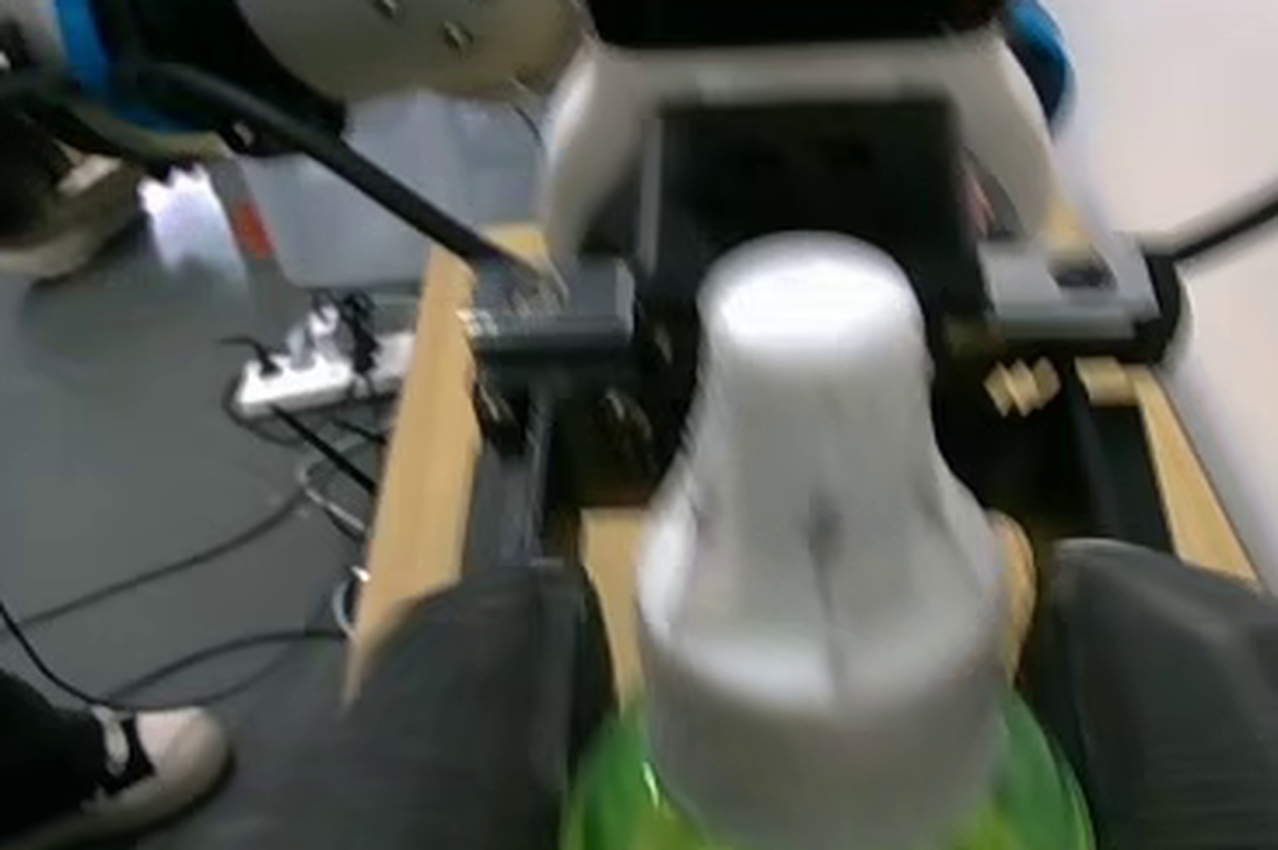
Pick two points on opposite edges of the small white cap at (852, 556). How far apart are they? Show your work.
Real size ≈ 2.3 cm
Opposite edges: (642, 556), (999, 556)
Apparent size = 999 − 642 = 357 px
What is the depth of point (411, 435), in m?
0.515
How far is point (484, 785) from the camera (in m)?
0.074
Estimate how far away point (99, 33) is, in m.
0.248
